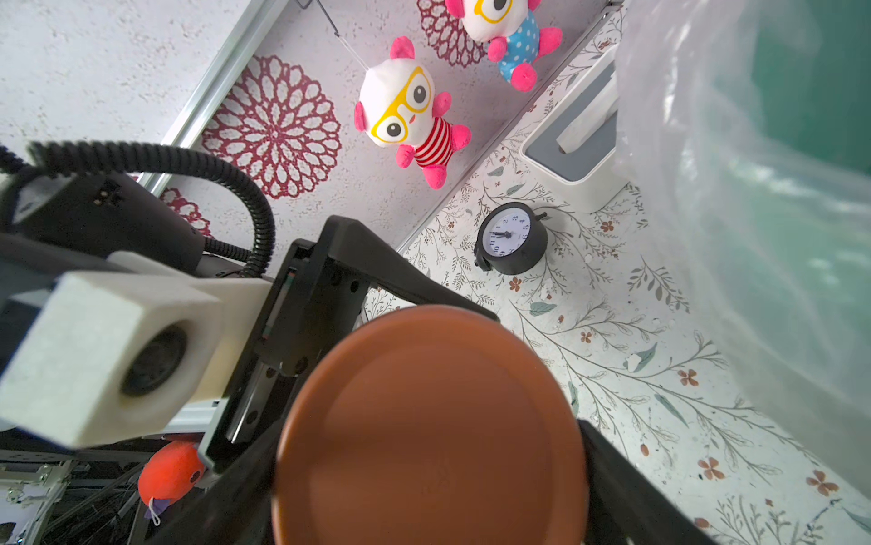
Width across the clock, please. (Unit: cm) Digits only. 9.4
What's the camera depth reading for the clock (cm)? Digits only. 40.6
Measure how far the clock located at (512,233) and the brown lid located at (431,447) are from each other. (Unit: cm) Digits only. 35.6
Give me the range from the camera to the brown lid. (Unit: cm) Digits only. 7.8
